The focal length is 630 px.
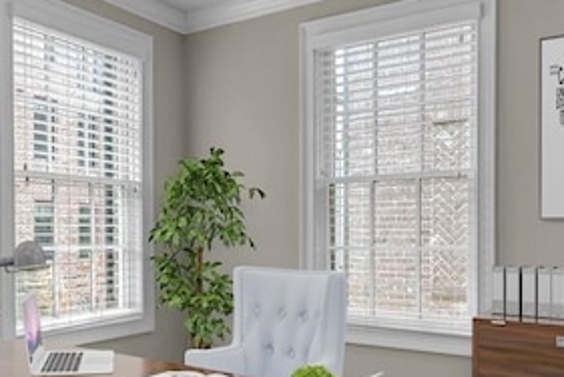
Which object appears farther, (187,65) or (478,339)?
(187,65)

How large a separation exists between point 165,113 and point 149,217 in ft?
2.43

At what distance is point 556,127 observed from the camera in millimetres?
3227

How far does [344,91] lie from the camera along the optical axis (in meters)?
3.93

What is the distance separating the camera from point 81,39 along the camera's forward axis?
12.2 feet

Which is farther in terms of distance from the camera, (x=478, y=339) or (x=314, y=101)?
(x=314, y=101)

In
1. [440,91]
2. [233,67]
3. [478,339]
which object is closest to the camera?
[478,339]

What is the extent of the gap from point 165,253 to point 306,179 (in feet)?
3.56

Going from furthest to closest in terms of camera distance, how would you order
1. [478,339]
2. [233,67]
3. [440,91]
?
[233,67] → [440,91] → [478,339]

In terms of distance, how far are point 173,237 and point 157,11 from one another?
1574 millimetres

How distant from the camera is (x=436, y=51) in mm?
3630

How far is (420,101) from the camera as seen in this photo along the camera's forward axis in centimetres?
366

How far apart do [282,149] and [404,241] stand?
3.23ft

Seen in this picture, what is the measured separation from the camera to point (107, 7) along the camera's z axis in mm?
3915

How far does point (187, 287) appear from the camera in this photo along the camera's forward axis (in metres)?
3.87

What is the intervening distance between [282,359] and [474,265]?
4.34 ft

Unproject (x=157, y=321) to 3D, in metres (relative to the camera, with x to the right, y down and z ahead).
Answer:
(-0.85, 0.91, 4.16)

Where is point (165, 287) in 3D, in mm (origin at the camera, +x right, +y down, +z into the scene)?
(-733, 624, 3858)

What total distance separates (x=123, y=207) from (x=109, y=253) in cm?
32

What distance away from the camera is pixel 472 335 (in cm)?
308

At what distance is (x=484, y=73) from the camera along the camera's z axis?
3.45 meters

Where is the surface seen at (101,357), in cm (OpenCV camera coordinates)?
(-67, 63, 225)
